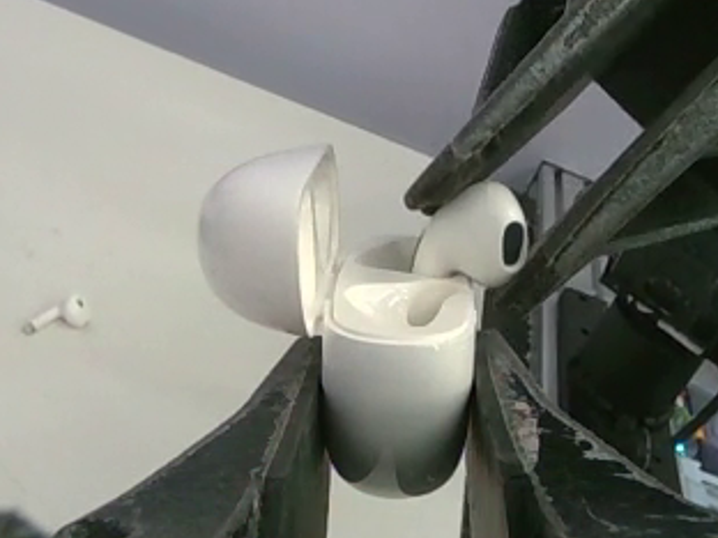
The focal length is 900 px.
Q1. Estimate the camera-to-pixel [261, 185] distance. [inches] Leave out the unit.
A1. 4.7

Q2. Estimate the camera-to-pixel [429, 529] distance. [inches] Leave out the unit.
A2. 16.8

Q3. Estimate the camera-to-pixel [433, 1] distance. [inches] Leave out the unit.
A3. 29.3

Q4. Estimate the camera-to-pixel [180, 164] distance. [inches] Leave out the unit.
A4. 23.8

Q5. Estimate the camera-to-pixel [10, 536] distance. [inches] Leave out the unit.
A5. 1.4

